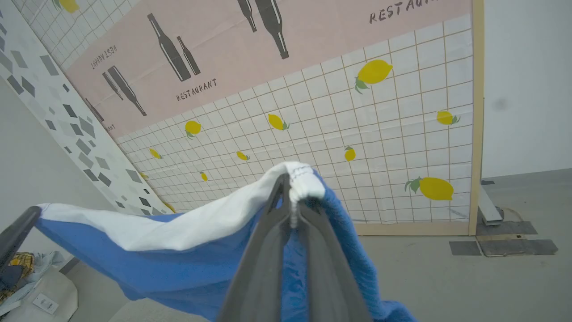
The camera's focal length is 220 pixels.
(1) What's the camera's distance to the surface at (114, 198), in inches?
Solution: 50.8 inches
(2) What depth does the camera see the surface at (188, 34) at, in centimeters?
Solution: 58.3 centimeters
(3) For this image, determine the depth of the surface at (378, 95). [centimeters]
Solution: 51.6 centimeters
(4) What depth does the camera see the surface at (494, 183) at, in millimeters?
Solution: 722 millimeters
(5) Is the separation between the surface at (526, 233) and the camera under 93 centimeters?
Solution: Yes
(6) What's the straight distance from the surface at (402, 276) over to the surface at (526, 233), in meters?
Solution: 0.359 meters
